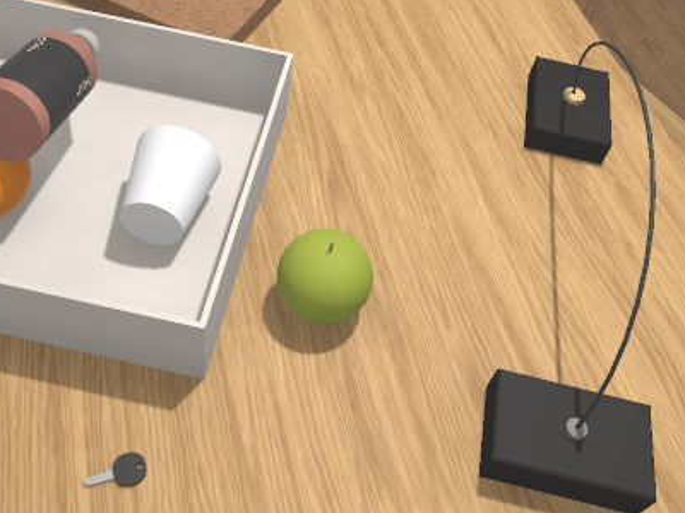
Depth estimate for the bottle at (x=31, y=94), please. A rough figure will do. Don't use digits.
Twenty-two inches.

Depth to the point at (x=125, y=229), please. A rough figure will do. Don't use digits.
Twenty-six inches.

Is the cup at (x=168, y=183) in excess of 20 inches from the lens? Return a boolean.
True

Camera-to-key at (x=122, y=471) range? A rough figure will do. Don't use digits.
Twenty-one inches.

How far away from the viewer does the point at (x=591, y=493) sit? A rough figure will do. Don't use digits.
Twenty-two inches.

